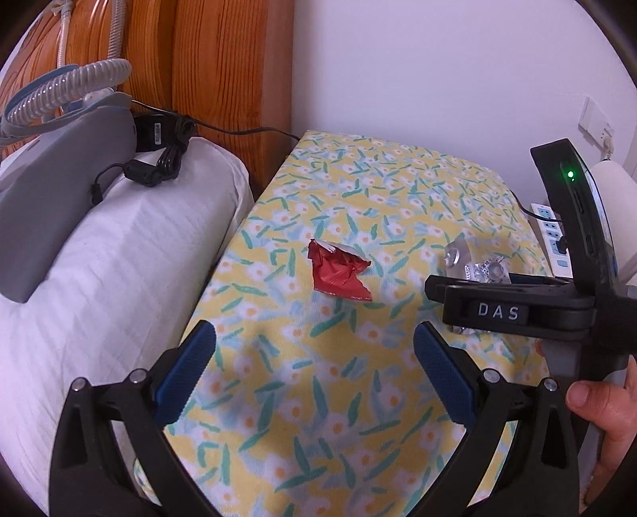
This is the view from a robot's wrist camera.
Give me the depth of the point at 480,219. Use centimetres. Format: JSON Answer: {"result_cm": 26.3}
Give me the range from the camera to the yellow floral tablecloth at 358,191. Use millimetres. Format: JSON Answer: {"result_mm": 274}
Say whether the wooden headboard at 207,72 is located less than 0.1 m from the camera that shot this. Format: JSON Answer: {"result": false}
